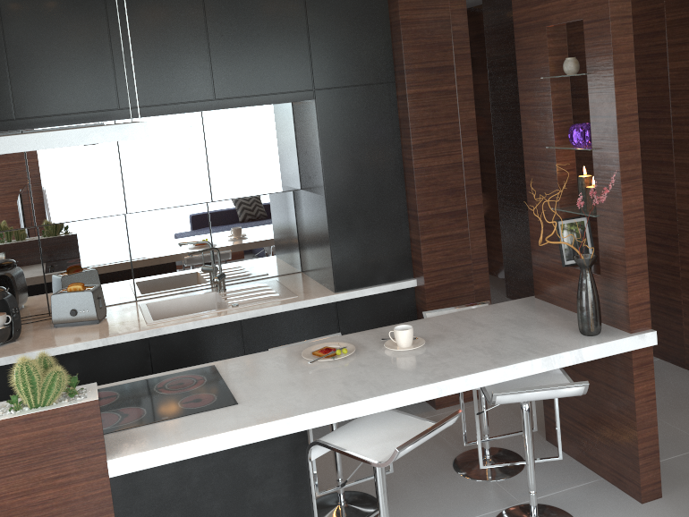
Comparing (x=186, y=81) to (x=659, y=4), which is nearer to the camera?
(x=186, y=81)

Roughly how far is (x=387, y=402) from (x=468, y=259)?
180cm

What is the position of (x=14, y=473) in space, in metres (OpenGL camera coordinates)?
(-1.07, -0.69, -2.65)

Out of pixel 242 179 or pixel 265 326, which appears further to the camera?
pixel 242 179

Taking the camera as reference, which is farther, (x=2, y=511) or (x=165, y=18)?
(x=165, y=18)

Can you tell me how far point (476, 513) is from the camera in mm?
3616

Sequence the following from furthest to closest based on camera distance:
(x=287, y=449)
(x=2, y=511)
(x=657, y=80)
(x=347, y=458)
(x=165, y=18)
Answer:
(x=657, y=80) > (x=347, y=458) > (x=165, y=18) > (x=287, y=449) > (x=2, y=511)

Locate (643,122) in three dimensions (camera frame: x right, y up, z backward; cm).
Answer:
(186, 84, -486)

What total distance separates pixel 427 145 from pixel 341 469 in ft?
5.97

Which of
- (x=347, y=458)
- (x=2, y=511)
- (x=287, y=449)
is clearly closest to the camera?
(x=2, y=511)

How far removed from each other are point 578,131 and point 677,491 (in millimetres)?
1647

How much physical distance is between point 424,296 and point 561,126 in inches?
54.7

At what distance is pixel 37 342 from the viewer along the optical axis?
4.20 meters

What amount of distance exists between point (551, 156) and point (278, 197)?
1950 millimetres

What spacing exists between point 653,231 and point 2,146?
3.87 meters

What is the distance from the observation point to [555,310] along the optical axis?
3.82 metres

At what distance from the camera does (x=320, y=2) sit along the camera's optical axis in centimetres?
425

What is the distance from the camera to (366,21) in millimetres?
4357

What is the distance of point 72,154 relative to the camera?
441 cm

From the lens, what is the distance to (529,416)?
11.0ft

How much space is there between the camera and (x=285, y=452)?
3148mm

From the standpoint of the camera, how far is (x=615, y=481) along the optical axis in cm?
371

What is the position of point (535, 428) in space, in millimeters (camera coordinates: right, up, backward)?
(902, -794, -3844)
